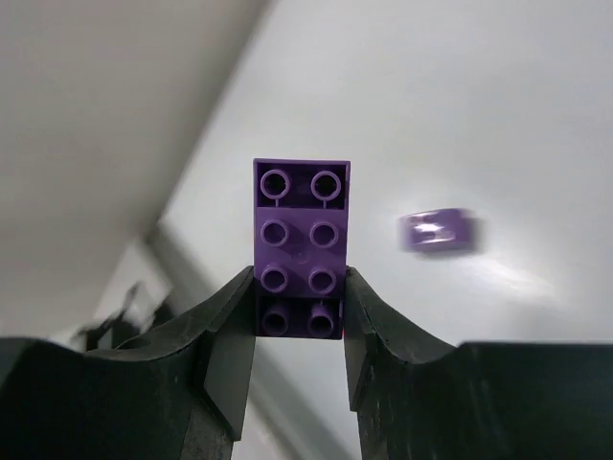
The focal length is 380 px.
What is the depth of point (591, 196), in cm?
30.6
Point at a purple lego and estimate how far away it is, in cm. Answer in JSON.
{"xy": [301, 205], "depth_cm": 12.8}
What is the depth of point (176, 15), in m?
0.64
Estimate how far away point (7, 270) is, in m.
0.64
